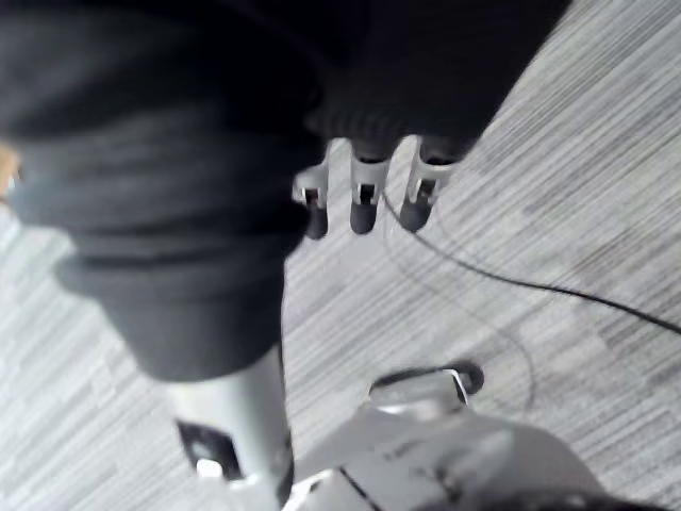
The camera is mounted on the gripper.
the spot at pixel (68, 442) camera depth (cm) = 86
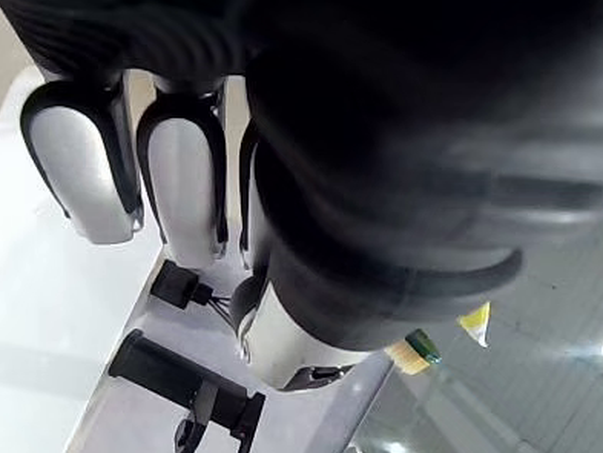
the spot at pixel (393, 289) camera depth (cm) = 7
